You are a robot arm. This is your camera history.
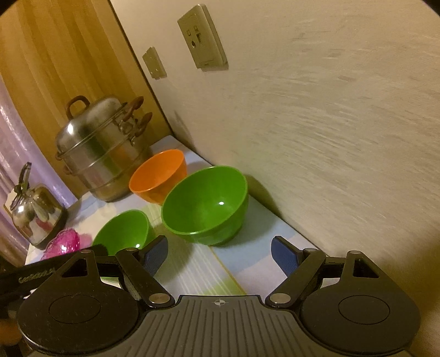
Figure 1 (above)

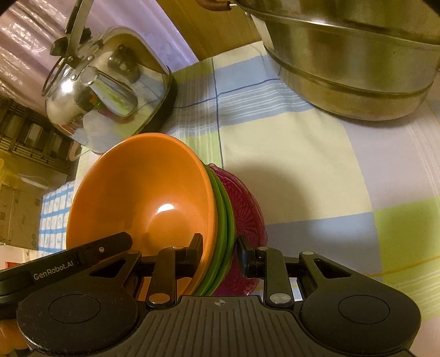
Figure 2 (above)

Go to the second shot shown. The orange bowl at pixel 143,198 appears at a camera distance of 7.6 inches.
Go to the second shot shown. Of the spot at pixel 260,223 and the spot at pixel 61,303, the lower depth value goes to the spot at pixel 61,303.
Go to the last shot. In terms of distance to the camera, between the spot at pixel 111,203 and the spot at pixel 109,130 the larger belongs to the spot at pixel 109,130.
